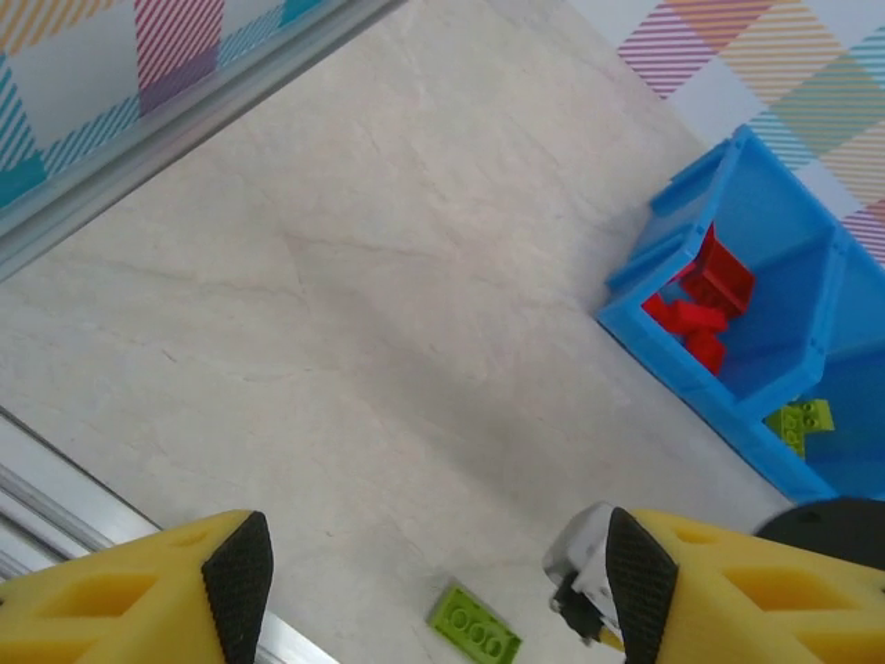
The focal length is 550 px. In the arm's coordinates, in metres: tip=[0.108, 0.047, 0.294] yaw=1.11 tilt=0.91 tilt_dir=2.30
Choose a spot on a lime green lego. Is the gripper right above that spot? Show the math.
Lime green lego: pixel (465, 623)
Where the gripper would land: (234, 543)
Error right in the image ≈ 0.151 m
Error up in the image ≈ -0.050 m
Image right, in the arm's axes = (cos(yaw), sin(yaw)) = (cos(1.11), sin(1.11)) = (0.445, 0.896)
Image up, in the arm's axes = (-sin(yaw), cos(yaw)) = (-0.896, 0.445)
Move = error right * image right + error up * image up = 0.151 * (0.445, 0.896) + (-0.050) * (-0.896, 0.445) = (0.112, 0.113) m
Goal = tip + move = (0.108, 0.047) + (0.112, 0.113) = (0.220, 0.160) m
Length of the move = sqrt(0.112^2 + 0.113^2) = 0.159 m
Lined up (within 0.02 m)? 0.159 >= 0.02, so no
